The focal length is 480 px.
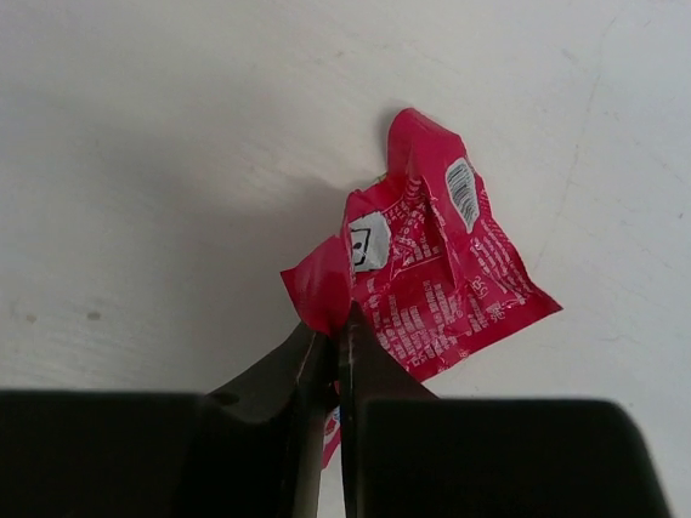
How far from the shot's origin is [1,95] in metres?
0.12

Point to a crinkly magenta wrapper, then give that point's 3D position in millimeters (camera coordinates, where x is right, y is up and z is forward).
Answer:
[436, 266], at (28, -2, 145)

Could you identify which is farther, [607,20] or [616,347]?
[616,347]

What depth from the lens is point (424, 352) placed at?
145mm

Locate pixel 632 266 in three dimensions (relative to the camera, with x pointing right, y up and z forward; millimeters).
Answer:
(117, -3, 190)

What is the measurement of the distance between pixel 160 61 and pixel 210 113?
0.70 inches

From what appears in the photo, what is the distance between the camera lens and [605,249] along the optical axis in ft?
0.60

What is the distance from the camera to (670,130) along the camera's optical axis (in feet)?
0.61

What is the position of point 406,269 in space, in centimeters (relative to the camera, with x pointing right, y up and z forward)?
(1.8, -0.3, 14.4)

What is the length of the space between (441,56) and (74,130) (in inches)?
4.26

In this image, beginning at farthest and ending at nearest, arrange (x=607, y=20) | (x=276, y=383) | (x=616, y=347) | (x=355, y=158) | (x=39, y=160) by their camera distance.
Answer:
(x=616, y=347) → (x=607, y=20) → (x=355, y=158) → (x=39, y=160) → (x=276, y=383)

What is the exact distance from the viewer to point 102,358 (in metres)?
0.13

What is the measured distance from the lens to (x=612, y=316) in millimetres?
191

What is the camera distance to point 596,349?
19.1 cm

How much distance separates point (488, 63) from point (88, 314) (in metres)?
0.14

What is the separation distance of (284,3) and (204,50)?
26 mm

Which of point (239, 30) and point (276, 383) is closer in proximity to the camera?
point (276, 383)

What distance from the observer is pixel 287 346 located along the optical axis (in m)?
0.11
